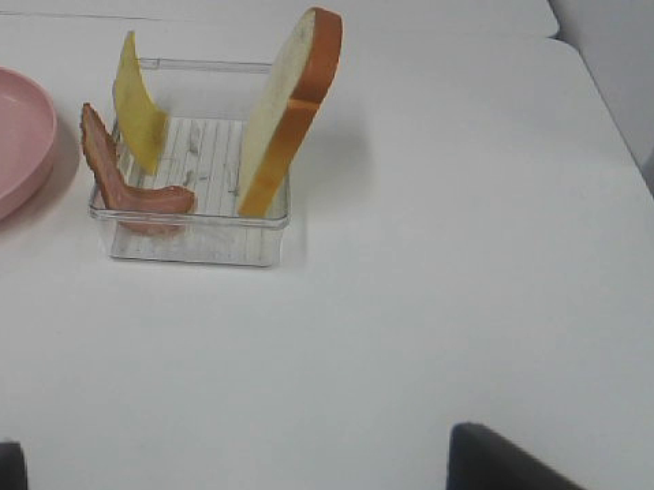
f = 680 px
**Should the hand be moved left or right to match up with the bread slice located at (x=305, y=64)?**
Right

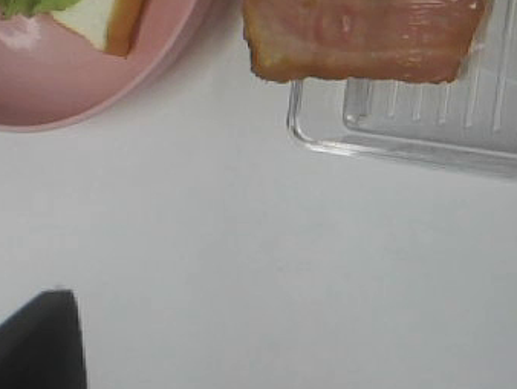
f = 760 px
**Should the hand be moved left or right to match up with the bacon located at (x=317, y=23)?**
Right

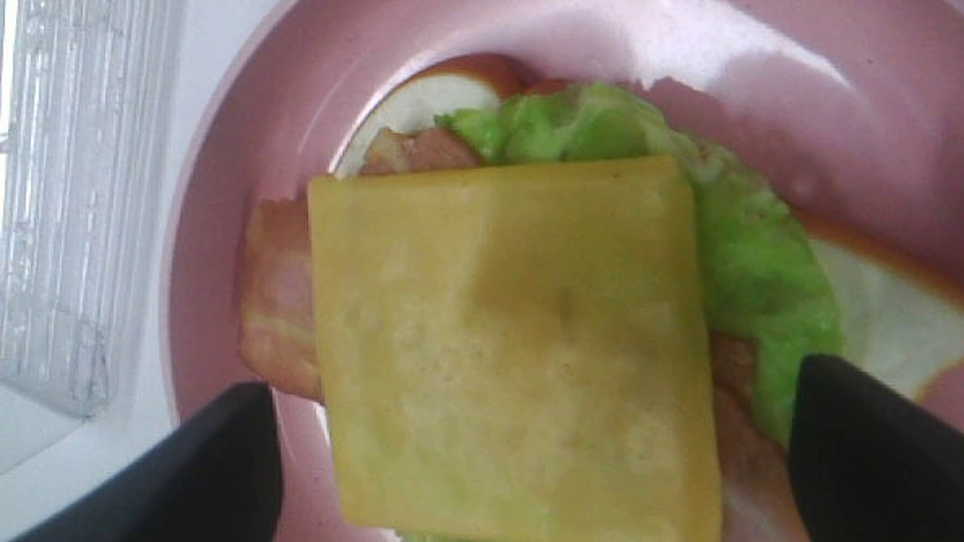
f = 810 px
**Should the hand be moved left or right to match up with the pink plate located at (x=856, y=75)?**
Right

